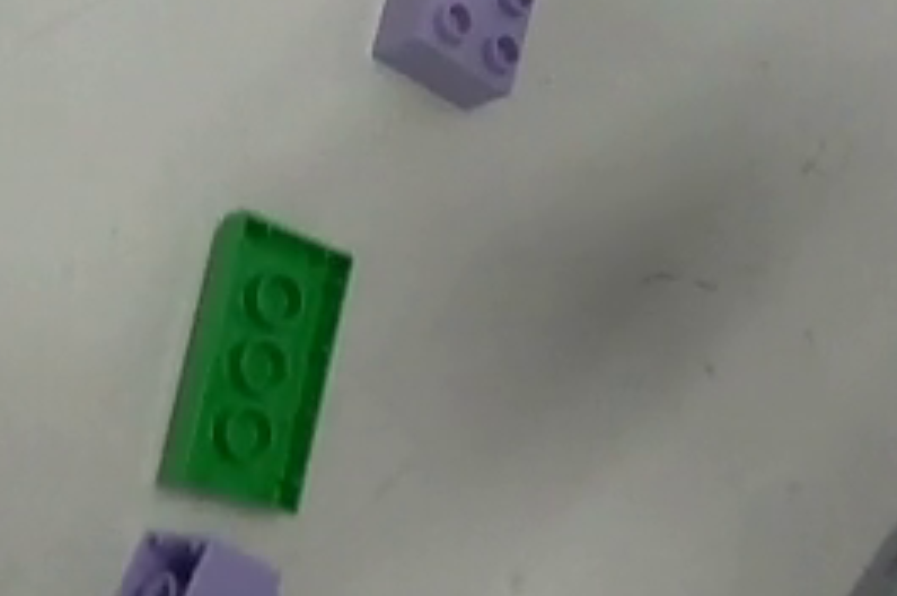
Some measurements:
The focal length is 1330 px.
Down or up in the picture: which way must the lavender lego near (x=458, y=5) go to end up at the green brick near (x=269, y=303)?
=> down
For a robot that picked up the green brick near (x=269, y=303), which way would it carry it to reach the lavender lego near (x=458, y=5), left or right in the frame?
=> right
